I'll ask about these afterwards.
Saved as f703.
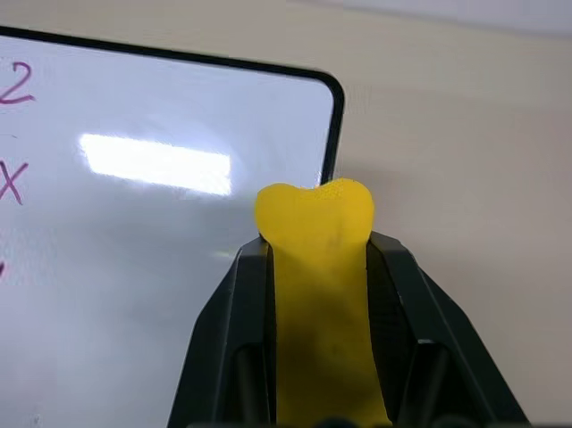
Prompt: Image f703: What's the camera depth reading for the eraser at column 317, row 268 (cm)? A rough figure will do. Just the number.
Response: 9

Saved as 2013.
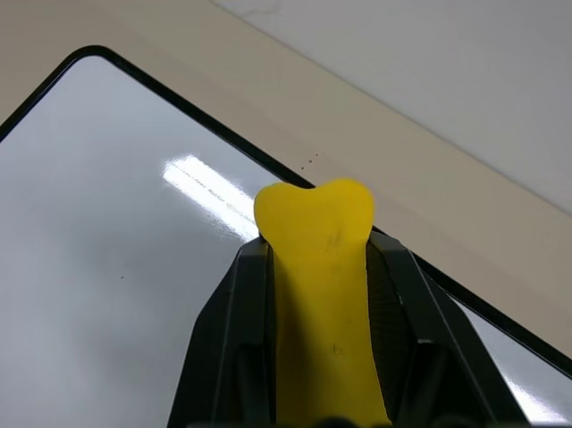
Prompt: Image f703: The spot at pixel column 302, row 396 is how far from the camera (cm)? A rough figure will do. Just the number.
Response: 9

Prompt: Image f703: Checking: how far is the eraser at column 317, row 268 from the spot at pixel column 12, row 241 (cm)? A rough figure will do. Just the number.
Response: 13

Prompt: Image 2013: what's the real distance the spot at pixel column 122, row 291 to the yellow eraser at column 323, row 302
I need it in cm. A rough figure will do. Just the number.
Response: 7

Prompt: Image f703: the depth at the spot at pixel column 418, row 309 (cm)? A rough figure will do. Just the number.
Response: 7

